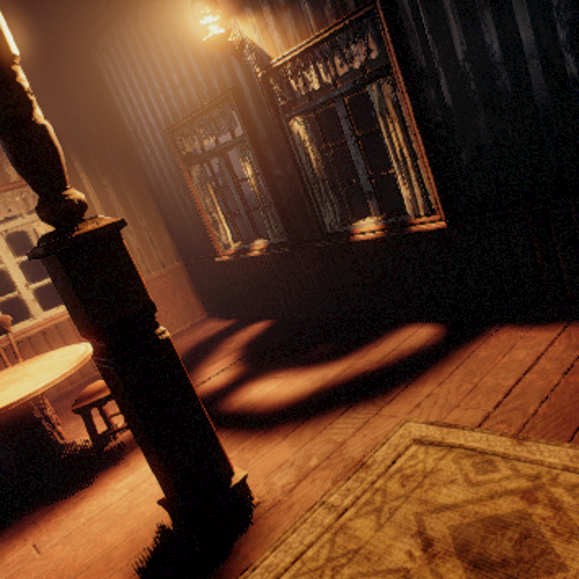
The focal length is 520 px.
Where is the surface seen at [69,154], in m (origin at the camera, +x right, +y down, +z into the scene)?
(-2.64, -1.67, 6.87)

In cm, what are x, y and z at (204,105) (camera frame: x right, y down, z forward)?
(-82, -189, 550)

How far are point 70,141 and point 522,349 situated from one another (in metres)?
5.96

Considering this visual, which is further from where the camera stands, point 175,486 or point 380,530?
point 175,486

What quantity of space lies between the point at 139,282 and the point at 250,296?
13.2ft

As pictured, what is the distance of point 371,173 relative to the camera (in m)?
4.33

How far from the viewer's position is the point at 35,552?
3420 millimetres

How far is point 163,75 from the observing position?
19.7 feet

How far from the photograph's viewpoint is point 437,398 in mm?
3138

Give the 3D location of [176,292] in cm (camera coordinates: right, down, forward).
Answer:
(-150, 4, 755)

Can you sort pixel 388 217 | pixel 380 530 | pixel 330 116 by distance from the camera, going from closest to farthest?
pixel 380 530 → pixel 388 217 → pixel 330 116

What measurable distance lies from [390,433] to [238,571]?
3.48 feet

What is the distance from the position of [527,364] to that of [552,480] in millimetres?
1097

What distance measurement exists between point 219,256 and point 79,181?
77.8 inches

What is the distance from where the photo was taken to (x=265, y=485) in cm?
305

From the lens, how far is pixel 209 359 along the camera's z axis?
5766 mm

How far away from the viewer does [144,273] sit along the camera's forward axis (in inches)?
289

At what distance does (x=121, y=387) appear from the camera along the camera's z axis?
259 cm

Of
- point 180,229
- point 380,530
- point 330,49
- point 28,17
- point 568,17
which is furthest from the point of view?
point 180,229

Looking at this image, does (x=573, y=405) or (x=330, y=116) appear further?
(x=330, y=116)

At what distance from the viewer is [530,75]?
2.94 m

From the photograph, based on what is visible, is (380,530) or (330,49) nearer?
(380,530)

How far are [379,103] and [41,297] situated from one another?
25301 millimetres
